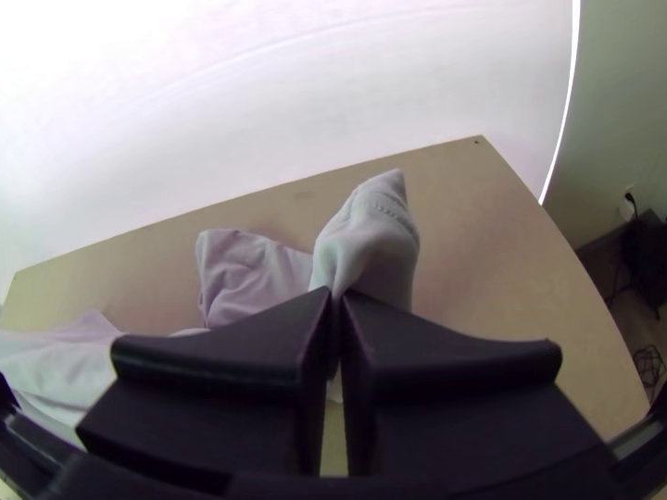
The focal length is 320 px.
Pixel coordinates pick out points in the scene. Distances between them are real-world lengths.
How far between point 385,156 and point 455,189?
0.423 ft

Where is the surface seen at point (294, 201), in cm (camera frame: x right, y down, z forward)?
(-5.8, -7.2, 46.7)

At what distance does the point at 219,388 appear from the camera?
0.039 m

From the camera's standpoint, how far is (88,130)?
15.05 inches

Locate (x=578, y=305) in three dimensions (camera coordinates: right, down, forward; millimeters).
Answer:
(264, 70, 268)

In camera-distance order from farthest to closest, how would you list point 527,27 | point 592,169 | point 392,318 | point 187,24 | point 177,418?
point 592,169
point 527,27
point 187,24
point 392,318
point 177,418

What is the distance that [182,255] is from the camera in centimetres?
45.2

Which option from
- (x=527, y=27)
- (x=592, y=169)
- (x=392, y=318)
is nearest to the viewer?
(x=392, y=318)

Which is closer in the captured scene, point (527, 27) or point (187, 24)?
point (187, 24)

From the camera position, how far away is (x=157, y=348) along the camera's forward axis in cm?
4.0

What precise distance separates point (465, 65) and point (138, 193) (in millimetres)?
611

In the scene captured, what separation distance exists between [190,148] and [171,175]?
2.59 inches

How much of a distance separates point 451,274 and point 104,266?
575 millimetres

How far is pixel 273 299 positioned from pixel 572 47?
2.280 ft

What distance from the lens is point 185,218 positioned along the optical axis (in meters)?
0.504

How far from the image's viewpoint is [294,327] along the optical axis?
2.58 inches

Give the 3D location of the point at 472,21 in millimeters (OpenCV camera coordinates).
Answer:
(218, -344, 360)

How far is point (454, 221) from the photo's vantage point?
0.377 metres

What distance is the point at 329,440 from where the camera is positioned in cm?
25.7

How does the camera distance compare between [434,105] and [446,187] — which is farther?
[434,105]

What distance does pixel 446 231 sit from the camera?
1.220ft

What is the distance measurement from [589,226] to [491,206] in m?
0.912

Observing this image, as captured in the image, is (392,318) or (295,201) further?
(295,201)
